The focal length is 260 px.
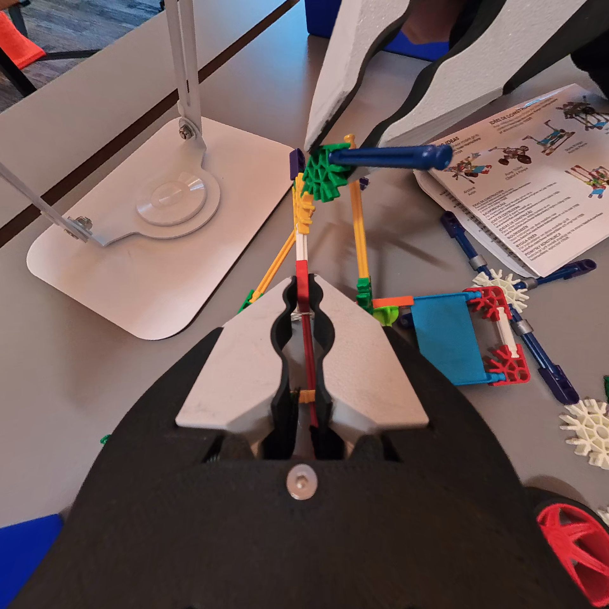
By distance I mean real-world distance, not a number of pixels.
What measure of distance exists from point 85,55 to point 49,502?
10.345 ft

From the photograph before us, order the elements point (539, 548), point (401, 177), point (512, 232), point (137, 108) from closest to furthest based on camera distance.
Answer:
point (539, 548) → point (512, 232) → point (401, 177) → point (137, 108)

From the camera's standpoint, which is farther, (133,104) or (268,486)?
(133,104)

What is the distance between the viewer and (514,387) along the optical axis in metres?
0.168

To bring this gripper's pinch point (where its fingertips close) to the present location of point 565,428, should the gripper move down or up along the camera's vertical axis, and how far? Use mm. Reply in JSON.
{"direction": "down", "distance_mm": 91}

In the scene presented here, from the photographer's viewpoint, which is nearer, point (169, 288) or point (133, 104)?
point (169, 288)

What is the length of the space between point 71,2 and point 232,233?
4023mm

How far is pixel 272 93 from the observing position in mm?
304

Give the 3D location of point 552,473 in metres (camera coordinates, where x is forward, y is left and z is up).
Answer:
(0.149, -0.145, -0.099)

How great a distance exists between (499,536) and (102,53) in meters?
0.580

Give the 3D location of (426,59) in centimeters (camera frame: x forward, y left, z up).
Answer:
(32.0, -15.3, 30.7)

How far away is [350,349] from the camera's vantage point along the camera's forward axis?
0.085m

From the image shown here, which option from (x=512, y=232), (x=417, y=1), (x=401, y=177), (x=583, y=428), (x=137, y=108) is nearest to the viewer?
(x=417, y=1)

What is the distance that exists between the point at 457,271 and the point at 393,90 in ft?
0.806

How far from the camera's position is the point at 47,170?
0.263 meters

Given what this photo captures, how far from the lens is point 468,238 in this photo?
216 millimetres

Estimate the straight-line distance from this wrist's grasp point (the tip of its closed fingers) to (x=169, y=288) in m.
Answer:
0.118

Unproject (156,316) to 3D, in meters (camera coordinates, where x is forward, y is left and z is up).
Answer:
(0.193, 0.112, -0.009)

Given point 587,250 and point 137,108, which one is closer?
point 587,250

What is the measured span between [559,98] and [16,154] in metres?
0.558

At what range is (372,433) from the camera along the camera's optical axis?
0.062 m

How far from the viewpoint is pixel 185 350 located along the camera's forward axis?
0.185 meters

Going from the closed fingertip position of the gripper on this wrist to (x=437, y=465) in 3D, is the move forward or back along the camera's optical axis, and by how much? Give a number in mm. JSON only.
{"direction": "back", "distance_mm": 97}

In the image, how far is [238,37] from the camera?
14.12 inches

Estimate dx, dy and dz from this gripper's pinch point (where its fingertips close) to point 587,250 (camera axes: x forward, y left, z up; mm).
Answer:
(56, -229, 28)

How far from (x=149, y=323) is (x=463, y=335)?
22.2 centimetres

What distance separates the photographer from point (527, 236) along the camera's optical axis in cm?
19.3
